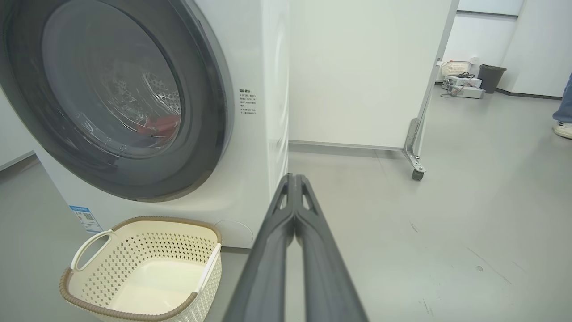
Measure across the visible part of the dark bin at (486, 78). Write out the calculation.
Real span ≈ 31.1 cm
Edge pixels: (477, 76), (499, 81)
Apparent span = √((499 - 477)² + (81 - 76)²) = 23 px
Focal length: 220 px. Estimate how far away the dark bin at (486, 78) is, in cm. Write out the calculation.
Depth = focal length × real span / apparent span = 220 × 31.1 / 23 = 297.5 cm
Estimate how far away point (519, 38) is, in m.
2.831
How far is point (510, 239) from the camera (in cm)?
70.8
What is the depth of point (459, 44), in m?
3.145
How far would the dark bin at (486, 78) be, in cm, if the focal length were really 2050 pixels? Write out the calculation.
Depth = focal length × real span / apparent span = 2050 × 31.1 / 23 = 2772.0 cm
